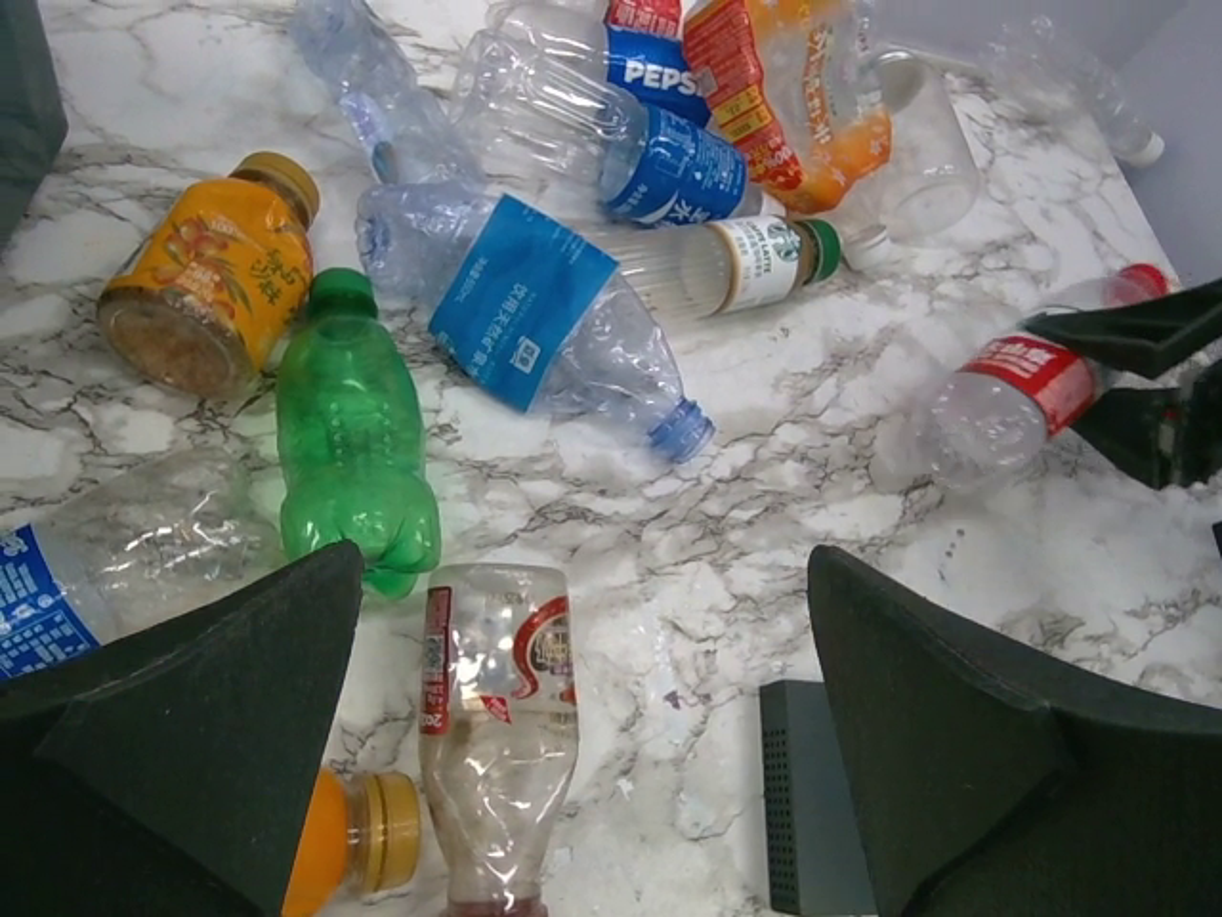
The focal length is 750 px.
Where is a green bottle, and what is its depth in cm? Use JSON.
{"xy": [350, 440], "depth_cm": 29.3}
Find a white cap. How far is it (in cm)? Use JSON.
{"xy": [1156, 148], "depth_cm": 70.4}
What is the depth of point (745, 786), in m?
0.35
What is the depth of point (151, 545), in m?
0.25
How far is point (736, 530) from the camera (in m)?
0.41
